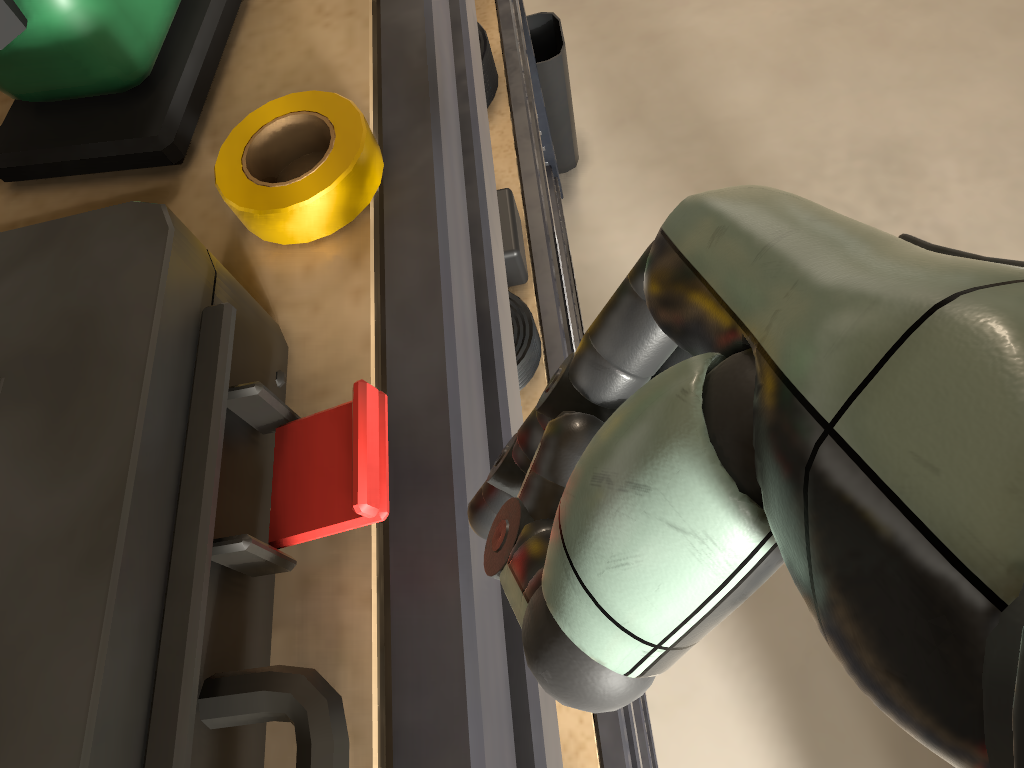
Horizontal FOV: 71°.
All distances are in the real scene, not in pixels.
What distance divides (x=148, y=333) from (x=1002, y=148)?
6.567ft

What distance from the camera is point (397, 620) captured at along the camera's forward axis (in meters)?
0.196

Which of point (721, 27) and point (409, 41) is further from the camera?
point (721, 27)

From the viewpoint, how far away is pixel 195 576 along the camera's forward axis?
158 mm

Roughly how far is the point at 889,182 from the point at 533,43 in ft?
2.965

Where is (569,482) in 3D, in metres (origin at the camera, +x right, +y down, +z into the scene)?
(0.008, 0.014, 0.105)

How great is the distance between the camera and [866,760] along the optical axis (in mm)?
1193

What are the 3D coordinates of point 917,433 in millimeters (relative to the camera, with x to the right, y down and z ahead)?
(35, 4, 62)

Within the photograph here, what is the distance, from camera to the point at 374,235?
0.262 meters

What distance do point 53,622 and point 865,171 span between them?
1.909 meters

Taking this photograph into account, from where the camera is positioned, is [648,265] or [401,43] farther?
[401,43]

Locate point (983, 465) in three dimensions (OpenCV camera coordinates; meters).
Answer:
(0.037, 0.006, 0.056)

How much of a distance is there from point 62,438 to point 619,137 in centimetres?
192.1

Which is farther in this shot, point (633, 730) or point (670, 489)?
point (633, 730)

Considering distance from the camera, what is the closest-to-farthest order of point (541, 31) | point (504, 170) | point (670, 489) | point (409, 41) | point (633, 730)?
1. point (670, 489)
2. point (409, 41)
3. point (633, 730)
4. point (504, 170)
5. point (541, 31)

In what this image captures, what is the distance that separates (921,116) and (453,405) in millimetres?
1949

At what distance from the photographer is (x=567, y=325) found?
3.067 ft

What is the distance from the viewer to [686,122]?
6.221 feet

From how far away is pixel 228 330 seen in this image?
189 millimetres

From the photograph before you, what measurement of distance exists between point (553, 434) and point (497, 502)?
0.037 meters

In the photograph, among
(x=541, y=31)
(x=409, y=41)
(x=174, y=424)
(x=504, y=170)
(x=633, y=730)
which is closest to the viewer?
(x=174, y=424)

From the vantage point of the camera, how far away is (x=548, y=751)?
222 millimetres

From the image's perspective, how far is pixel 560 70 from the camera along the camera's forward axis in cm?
161.9
